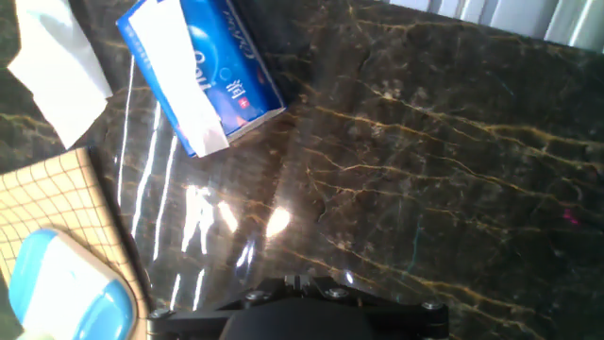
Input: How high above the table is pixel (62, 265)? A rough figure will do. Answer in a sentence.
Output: It's 3 cm up.
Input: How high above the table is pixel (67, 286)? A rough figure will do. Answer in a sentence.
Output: Its height is 3 cm.
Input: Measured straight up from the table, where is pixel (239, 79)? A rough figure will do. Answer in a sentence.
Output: Its height is 5 cm.
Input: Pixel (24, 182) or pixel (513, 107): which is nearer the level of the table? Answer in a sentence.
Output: It's pixel (513, 107).
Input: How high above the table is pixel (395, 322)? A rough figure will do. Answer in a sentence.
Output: Its height is 26 cm.
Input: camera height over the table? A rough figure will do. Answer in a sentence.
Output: The camera is at 37 cm.
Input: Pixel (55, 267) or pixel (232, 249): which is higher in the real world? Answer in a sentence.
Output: It's pixel (55, 267).
